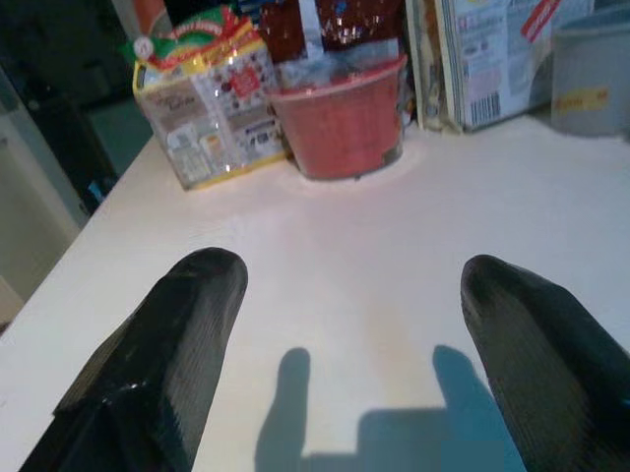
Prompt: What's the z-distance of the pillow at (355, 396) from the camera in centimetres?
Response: pillow not found

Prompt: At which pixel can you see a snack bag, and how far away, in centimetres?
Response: (202, 104), 40.7 centimetres

